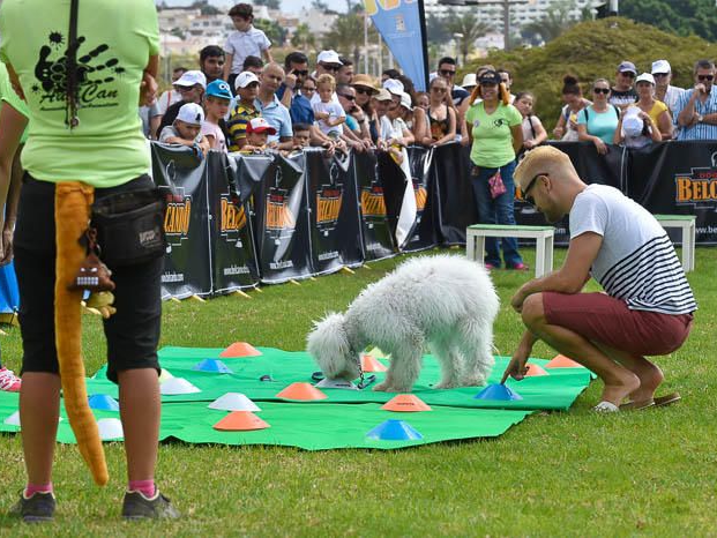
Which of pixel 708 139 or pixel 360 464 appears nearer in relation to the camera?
pixel 360 464

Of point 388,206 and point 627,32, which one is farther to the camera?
point 627,32

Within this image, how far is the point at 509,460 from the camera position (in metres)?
5.80

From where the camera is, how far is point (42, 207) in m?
4.32

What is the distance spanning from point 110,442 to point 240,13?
1023 cm

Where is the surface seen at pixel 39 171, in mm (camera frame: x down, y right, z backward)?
(-337, -1099, -4321)

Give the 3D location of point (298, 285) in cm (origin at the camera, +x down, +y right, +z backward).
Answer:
(18, -66, -1380)

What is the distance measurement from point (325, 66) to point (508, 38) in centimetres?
4787

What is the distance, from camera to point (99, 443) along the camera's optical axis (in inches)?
176

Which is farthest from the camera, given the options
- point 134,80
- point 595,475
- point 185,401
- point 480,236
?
point 480,236

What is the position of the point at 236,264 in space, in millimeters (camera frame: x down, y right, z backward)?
(-42, -1275, -13051)

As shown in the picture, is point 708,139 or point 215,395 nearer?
point 215,395

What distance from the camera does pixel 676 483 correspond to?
5309 mm

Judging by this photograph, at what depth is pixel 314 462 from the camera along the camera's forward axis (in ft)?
18.9

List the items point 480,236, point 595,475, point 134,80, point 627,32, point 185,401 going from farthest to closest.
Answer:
point 627,32 > point 480,236 > point 185,401 > point 595,475 > point 134,80

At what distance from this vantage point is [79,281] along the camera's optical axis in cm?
420

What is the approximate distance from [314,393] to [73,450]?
2.00 meters

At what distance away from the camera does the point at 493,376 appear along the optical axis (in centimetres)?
830

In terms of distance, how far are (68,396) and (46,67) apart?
1.14m

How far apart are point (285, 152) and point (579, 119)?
226 inches

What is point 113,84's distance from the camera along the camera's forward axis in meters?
4.32

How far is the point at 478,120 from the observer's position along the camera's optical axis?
15458 millimetres

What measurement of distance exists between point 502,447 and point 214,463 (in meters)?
1.41
